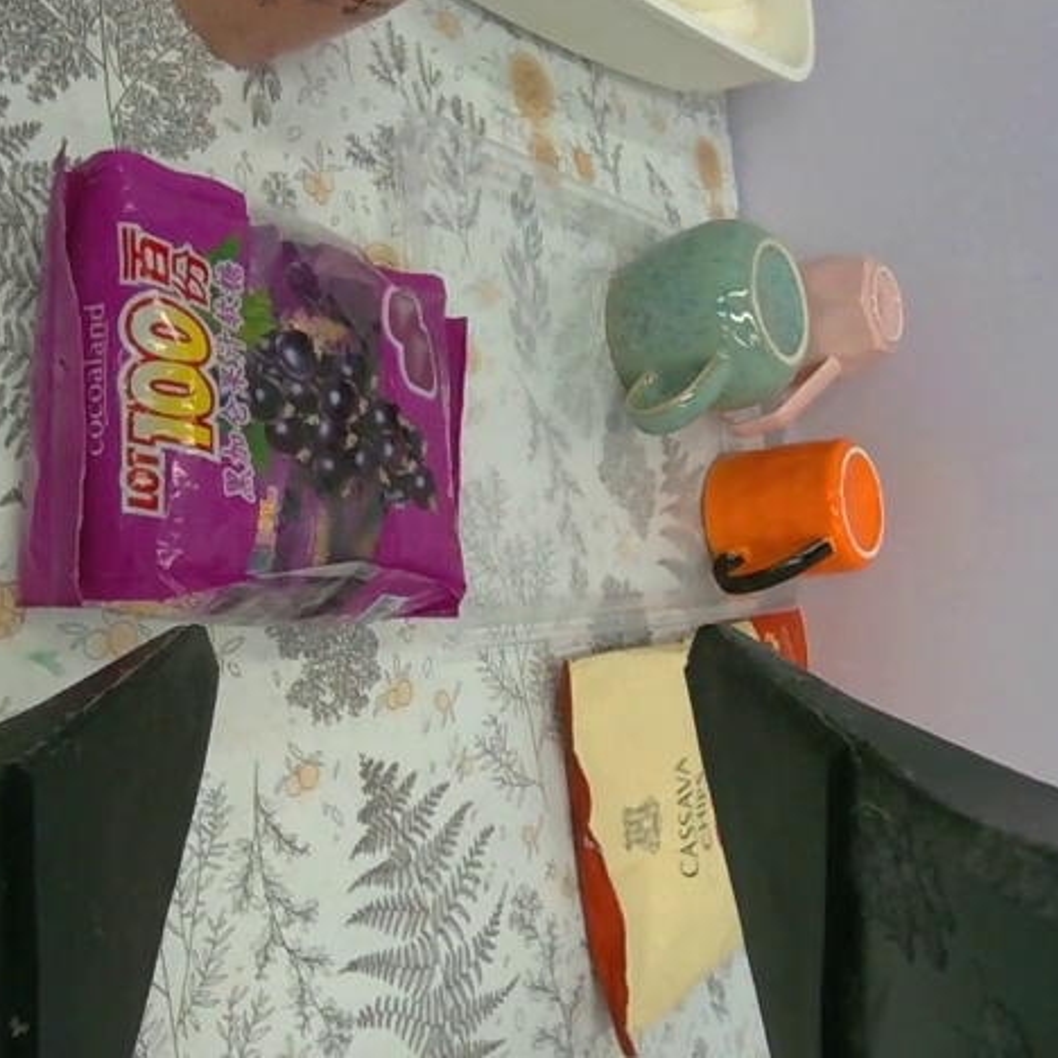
After rotating the image 180 degrees, would the pink mug @ <855, 301> be shown lower than the orange mug @ <794, 498>?
yes
In photo terms, if a rope tied to the orange mug @ <794, 498> is pulled rightwards, does the orange mug @ <794, 498> move away from the centre or toward the centre?
away from the centre
